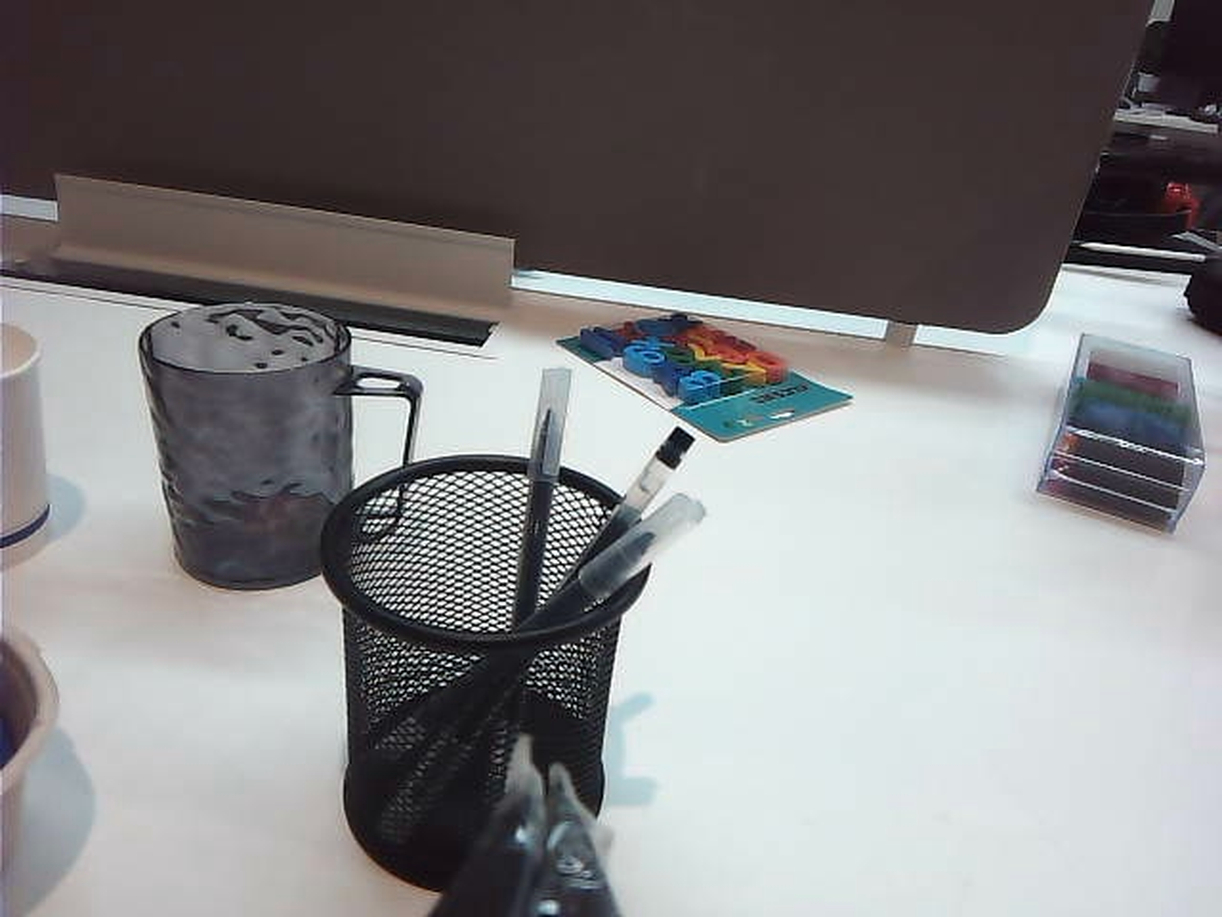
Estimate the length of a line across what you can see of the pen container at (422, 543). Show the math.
Physical size ≈ 7.2 cm
Edges: (346, 681), (613, 657)
Apparent size = √((613 − 346)² + (681 − 657)²) = 268 px
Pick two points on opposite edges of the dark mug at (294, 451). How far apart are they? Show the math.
Physical size ≈ 11.8 cm
Edges: (269, 304), (315, 573)
Apparent size = √((315 − 269)² + (573 − 304)²) = 273 px
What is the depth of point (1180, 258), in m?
1.057
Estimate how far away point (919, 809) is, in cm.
29.7
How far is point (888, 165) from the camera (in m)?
0.652
